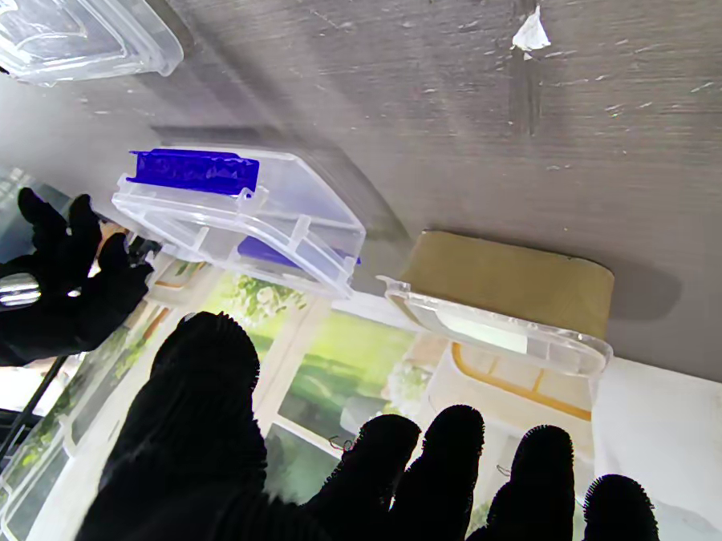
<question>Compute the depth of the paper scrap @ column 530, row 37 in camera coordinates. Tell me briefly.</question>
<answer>Approximately 6.1 inches.</answer>
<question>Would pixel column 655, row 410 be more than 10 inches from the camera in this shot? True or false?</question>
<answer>true</answer>
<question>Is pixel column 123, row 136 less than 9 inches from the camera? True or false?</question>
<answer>false</answer>
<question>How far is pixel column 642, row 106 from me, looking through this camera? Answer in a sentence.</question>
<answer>The depth is 6.3 inches.</answer>
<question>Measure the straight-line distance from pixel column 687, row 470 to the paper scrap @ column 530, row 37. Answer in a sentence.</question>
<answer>My estimate is 15.3 inches.</answer>
